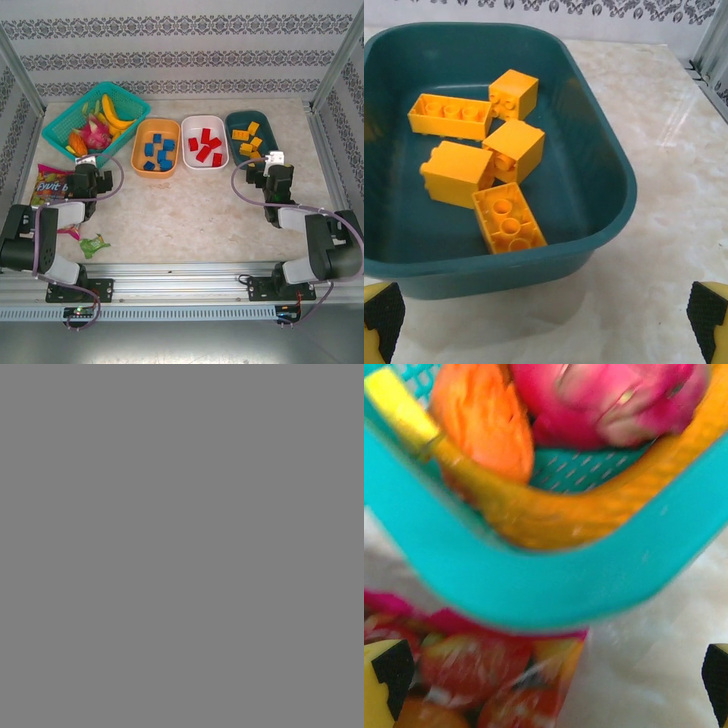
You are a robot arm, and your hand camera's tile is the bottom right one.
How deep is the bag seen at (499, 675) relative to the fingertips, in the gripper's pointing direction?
0.9 centimeters
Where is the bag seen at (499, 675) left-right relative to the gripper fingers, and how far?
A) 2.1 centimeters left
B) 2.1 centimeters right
A
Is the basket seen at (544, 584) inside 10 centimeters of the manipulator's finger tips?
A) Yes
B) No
A
